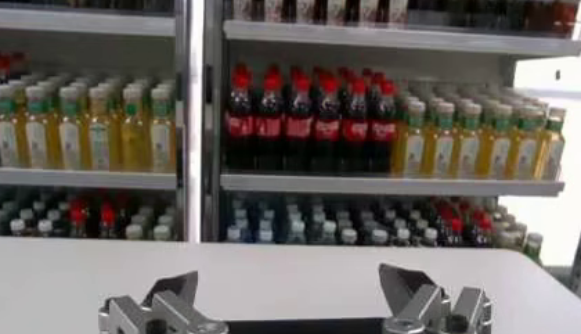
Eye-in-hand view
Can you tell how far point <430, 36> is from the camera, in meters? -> 1.085 meters
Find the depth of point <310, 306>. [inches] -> 18.8 inches
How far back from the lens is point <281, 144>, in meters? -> 1.136 meters
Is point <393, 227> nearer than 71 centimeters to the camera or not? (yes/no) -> no
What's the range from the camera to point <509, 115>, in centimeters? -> 114.2 centimeters
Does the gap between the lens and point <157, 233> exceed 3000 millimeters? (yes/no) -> no
